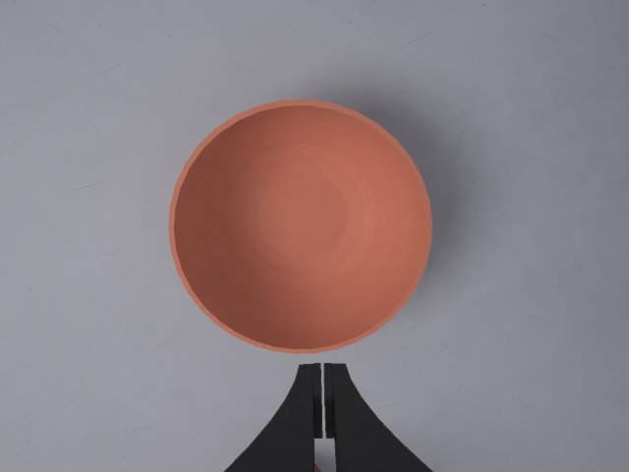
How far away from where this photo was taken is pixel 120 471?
345mm

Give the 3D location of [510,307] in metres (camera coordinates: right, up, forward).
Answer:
(0.138, -0.050, 0.311)

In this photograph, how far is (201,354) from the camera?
318 mm

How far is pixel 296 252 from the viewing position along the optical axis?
0.294 meters

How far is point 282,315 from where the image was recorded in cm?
28.2

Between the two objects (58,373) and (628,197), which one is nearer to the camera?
(628,197)

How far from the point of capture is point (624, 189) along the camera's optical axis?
0.289 metres

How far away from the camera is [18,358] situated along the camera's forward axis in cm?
31.7

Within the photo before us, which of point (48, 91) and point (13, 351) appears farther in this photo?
point (13, 351)

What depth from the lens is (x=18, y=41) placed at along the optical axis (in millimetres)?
260

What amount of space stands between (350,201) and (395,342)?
110 millimetres

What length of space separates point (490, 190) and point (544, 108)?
58mm

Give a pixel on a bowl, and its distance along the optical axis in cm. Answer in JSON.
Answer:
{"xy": [300, 226], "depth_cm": 28.9}

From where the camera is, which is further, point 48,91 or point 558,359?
point 558,359

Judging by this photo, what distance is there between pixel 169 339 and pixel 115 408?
7.2cm

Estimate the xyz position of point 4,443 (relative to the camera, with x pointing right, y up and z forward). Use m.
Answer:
(-0.236, -0.158, 0.336)

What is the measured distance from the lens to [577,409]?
13.19 inches

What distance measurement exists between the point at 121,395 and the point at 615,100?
0.390 metres
